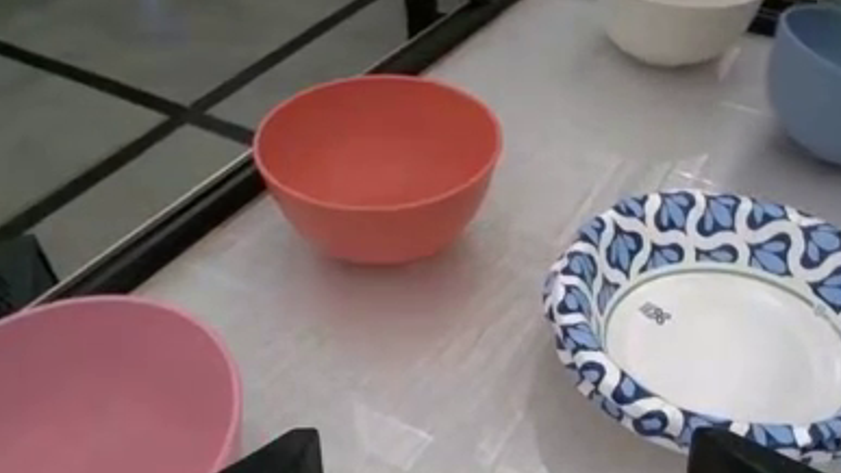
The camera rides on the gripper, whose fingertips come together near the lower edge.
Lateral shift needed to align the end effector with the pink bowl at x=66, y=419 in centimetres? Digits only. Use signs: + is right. -19.1
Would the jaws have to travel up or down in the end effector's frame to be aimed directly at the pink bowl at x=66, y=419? down
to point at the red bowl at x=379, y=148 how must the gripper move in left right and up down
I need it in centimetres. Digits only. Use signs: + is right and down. [-5.5, -1.3]
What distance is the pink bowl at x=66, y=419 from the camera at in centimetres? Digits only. 33.7
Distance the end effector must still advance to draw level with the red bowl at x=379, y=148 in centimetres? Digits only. 41.1
